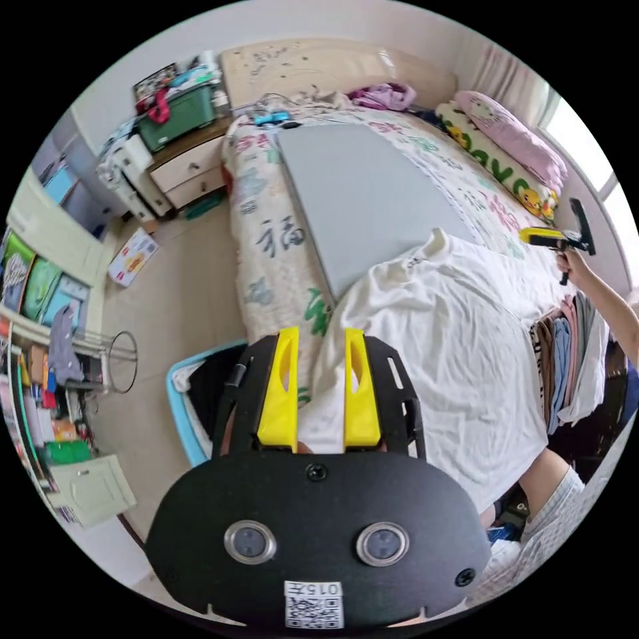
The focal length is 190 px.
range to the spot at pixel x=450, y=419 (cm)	27.6
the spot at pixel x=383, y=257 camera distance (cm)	36.9
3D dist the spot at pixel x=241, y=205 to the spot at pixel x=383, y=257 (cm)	43.3
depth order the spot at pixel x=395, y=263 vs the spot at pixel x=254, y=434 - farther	spot at pixel x=395, y=263
